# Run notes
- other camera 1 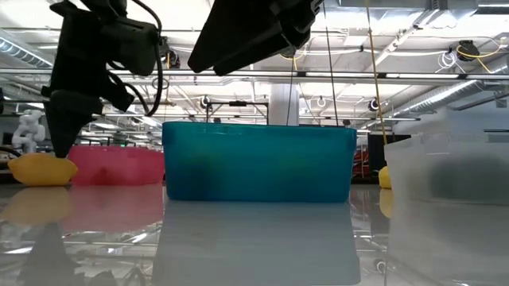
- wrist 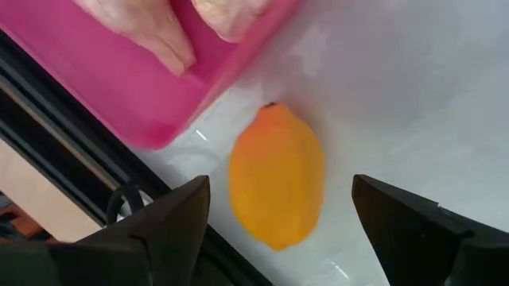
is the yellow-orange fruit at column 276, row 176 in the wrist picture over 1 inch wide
Yes.
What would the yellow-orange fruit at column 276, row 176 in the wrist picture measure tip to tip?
2.9 inches end to end.
